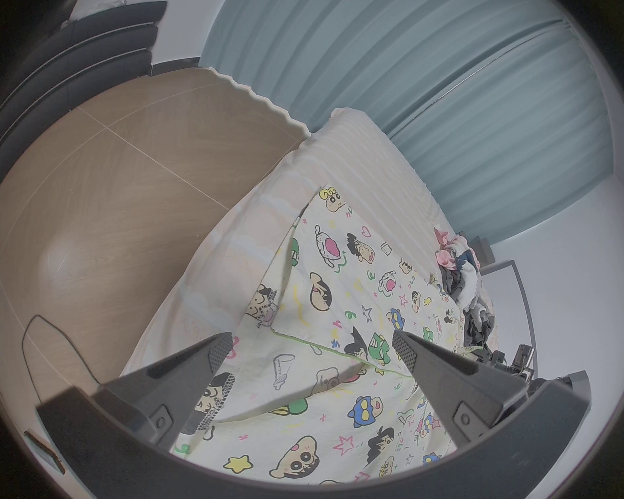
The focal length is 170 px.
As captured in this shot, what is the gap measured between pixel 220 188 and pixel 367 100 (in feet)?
3.657

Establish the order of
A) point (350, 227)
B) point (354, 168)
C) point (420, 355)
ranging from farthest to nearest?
point (354, 168) → point (350, 227) → point (420, 355)

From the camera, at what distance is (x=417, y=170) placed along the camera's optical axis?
1183mm

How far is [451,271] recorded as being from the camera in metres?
0.511

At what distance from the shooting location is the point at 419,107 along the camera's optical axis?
0.827 m

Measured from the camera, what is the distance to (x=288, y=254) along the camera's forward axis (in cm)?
18.5

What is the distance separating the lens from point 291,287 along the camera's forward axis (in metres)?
0.173

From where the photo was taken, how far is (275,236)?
0.190m

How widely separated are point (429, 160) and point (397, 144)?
0.283 meters

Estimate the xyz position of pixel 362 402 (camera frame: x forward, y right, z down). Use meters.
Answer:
(0.148, 0.056, 0.170)

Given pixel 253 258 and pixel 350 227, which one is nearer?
pixel 253 258

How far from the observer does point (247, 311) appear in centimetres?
13.9

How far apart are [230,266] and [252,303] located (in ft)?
0.141

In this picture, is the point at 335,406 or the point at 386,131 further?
the point at 386,131

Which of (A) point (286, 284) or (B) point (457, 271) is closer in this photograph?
(A) point (286, 284)

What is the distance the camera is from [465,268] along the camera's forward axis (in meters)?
0.482

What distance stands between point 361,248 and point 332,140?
31.2 centimetres

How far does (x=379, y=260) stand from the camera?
0.950ft

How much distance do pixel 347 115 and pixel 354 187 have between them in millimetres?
555

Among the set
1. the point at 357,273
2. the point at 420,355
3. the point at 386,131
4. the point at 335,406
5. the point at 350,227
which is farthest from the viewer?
the point at 386,131

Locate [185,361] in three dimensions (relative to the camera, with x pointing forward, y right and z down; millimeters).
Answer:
(52, -51, 46)

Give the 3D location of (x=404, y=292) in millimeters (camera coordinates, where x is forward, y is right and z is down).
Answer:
(302, 177, 83)

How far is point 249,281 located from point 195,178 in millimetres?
661
